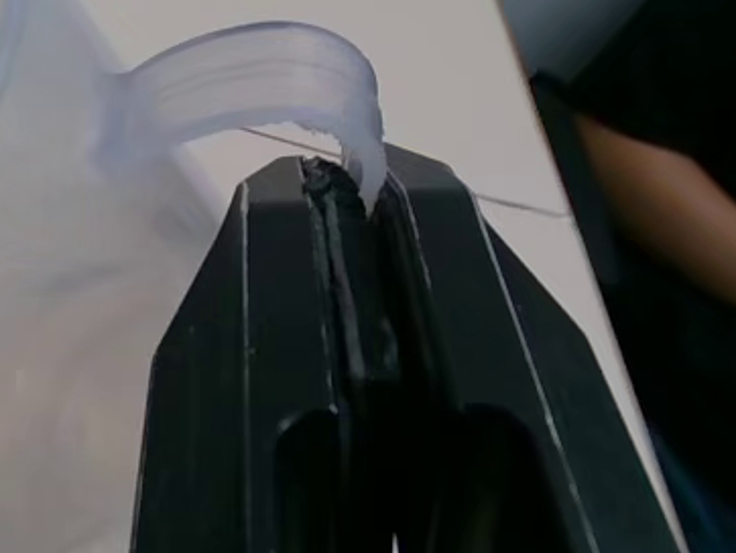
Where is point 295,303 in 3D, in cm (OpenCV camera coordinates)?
(-0.6, 0.2, 6.3)

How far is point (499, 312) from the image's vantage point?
0.217 ft

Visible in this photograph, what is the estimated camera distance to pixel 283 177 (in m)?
0.08

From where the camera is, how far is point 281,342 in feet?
0.20

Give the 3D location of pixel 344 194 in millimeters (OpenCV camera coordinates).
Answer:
(-2, -8, 77)

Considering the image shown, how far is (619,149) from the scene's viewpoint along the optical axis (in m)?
0.74

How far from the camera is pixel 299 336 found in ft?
0.20

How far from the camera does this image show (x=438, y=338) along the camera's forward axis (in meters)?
0.06

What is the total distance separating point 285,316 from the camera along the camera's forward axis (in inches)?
2.47

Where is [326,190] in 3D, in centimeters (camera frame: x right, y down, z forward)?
(-0.4, -0.8, 7.6)

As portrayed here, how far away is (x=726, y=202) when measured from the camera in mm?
723

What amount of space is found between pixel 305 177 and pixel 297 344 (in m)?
0.02

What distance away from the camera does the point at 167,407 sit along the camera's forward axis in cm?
6.1
